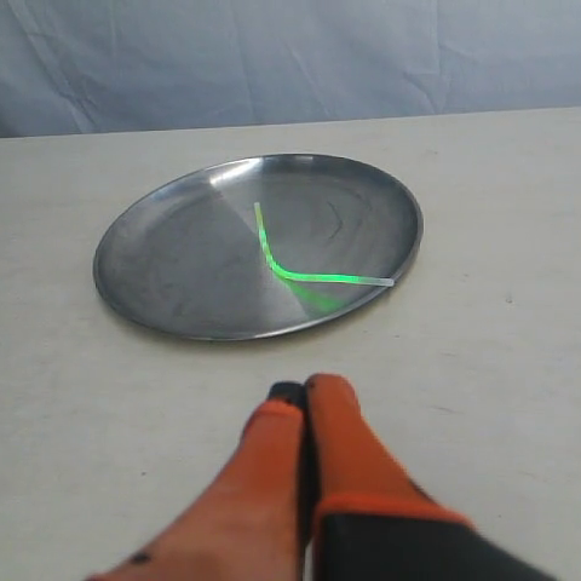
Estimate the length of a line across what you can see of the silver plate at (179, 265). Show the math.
Real span ≈ 25.0 cm
Edges: (95, 280), (420, 215)
Span in the image = sqrt((420 - 95)^2 + (280 - 215)^2) = 331 px
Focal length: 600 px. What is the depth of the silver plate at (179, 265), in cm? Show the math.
Distance = focal length * real span / span in the image = 600 * 25.0 / 331 = 45.3 cm
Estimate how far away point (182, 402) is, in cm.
35.0
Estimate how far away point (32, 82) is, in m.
0.847
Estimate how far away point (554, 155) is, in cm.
54.5
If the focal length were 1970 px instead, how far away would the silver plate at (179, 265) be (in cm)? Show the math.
Distance = focal length * real span / span in the image = 1970 * 25.0 / 331 = 148.8 cm
